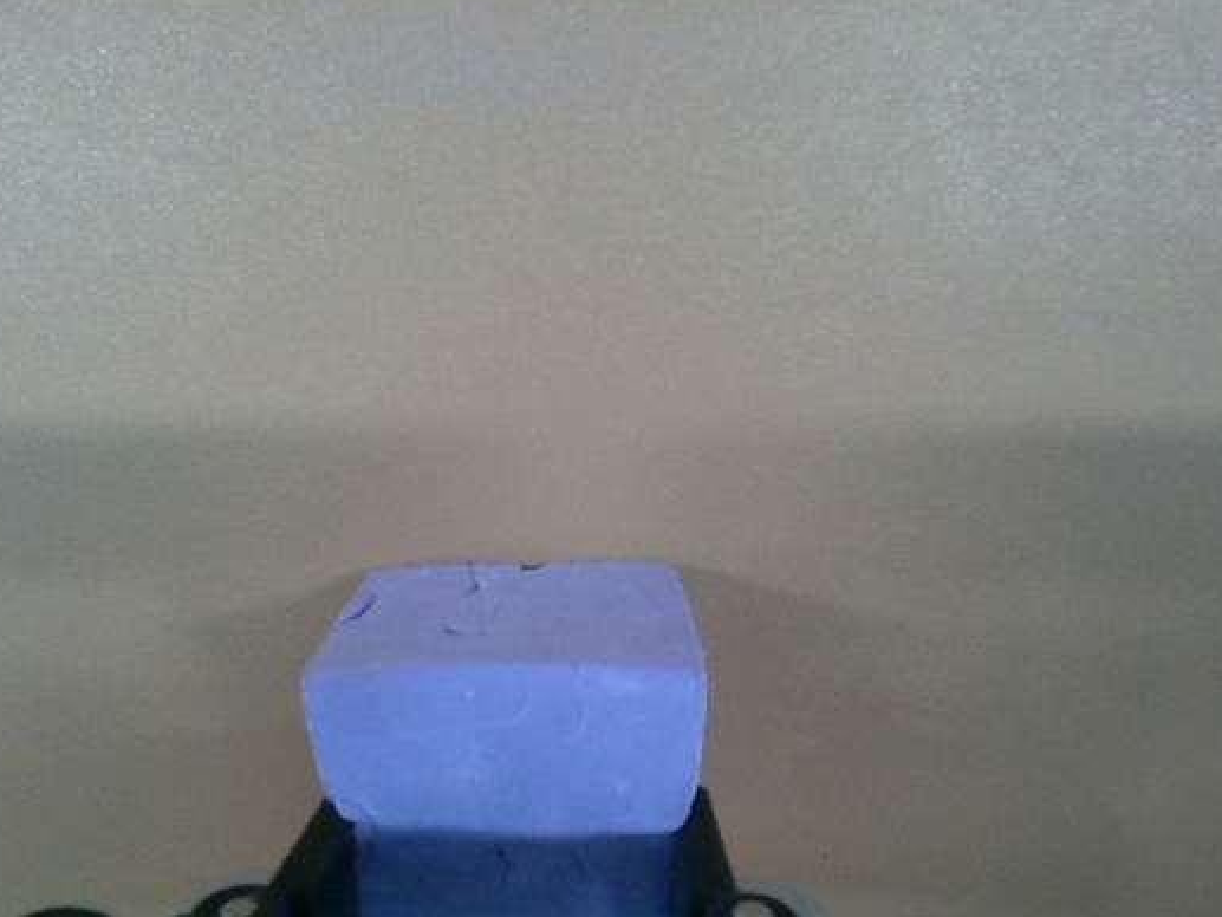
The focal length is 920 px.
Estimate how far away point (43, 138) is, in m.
0.17
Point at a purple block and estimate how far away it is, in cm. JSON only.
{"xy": [514, 703], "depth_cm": 13.0}
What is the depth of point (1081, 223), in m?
0.17
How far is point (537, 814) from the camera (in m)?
0.14
